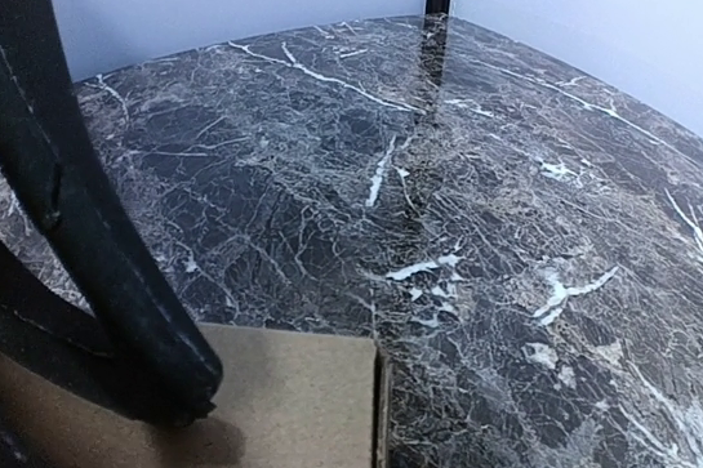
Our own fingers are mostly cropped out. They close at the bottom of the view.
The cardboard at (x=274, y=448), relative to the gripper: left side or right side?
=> left
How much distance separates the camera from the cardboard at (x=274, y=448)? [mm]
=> 55
